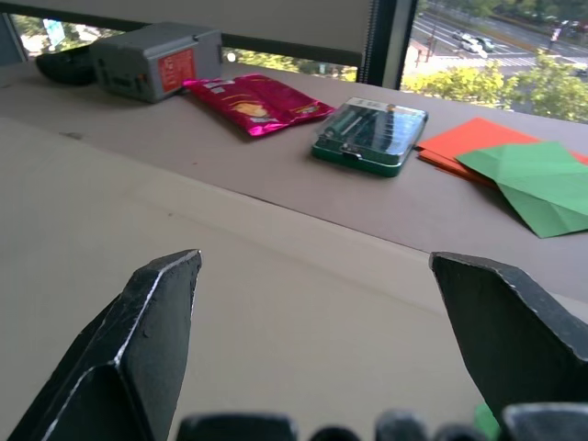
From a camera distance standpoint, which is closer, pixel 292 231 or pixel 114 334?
pixel 114 334

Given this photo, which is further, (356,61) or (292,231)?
(356,61)

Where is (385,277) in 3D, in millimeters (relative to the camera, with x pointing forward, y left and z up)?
(261, -66, -43)

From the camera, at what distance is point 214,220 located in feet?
1.011

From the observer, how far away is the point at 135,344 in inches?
2.48

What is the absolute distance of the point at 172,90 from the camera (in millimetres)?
513

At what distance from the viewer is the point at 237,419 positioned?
0.050 metres

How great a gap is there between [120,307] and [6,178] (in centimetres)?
37.8

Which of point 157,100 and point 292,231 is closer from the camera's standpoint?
point 292,231

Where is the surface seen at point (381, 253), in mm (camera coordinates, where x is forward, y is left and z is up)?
(281, -68, -27)

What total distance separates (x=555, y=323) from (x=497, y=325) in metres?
0.013

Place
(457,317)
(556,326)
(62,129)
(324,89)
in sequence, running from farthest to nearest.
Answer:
(324,89) > (62,129) > (457,317) > (556,326)

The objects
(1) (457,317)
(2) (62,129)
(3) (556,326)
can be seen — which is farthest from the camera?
(2) (62,129)

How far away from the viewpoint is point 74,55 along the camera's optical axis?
22.02 inches

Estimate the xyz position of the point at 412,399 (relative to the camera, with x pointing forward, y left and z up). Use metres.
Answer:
(0.194, -0.064, -0.099)

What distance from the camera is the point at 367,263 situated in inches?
10.72

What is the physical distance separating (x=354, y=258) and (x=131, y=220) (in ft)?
0.621

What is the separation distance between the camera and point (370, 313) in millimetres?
238

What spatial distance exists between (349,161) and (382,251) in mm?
126

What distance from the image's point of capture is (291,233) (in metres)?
0.296

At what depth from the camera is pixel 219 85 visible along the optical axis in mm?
515

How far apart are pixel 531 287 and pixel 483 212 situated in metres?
0.280

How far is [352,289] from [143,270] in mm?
191
